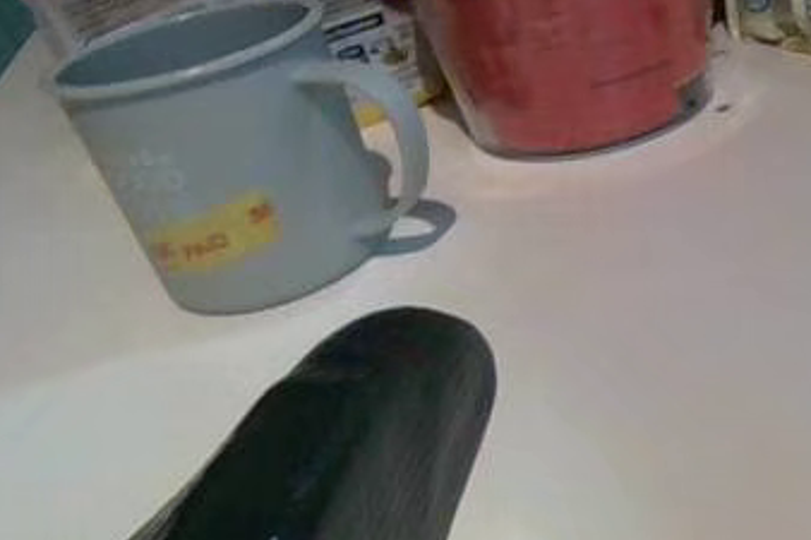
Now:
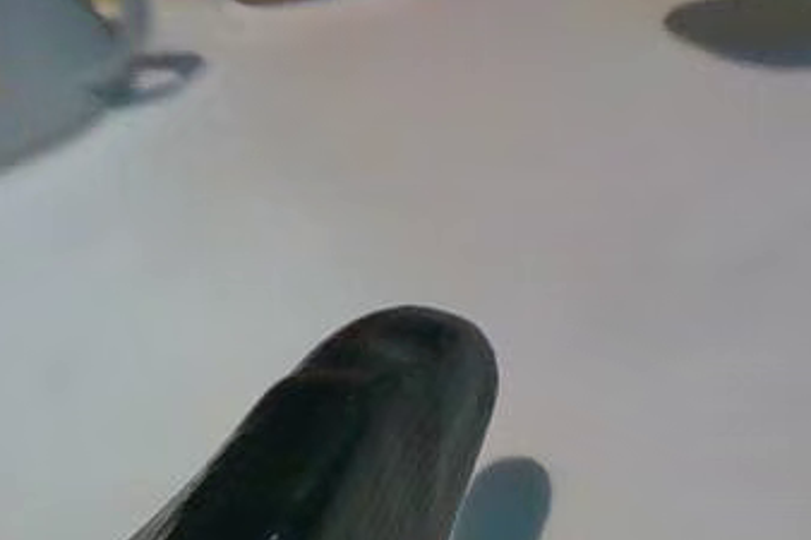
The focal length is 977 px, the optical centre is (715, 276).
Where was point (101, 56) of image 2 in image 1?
[374, 210]
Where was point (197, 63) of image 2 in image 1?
[452, 217]
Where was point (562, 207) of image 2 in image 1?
out of view
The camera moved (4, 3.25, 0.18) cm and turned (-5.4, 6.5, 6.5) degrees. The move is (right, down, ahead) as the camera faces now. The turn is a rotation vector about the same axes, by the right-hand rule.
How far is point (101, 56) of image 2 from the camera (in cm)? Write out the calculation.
Same point in image 1: (374, 210)
Lens distortion: small
Without the rotation = (374, 210) rotated by (5.4, -6.5, -6.5) degrees = (229, 159)
Shift in x = 229 - 101 = 128 px
Pixels from centre = 229 - 715 = -486 px
Depth = (focal length * move right - pixels from centre * move ahead) / shift = (977 * 4 - (-486) * 0.18) / 128 = (3908 - (-87.48)) / 128 = 3995.48 / 128 = 31.2 cm
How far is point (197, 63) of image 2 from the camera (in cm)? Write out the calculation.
Same point in image 1: (452, 217)
Lens distortion: small
Without the rotation = (452, 217) rotated by (5.4, -6.5, -6.5) degrees = (315, 158)
Shift in x = 315 - 197 = 118 px
Pixels from centre = 315 - 715 = -400 px
Depth = (focal length * move right - pixels from centre * move ahead) / shift = (977 * 4 - (-400) * 0.18) / 118 = (3908 - (-72)) / 118 = 3980 / 118 = 33.7 cm
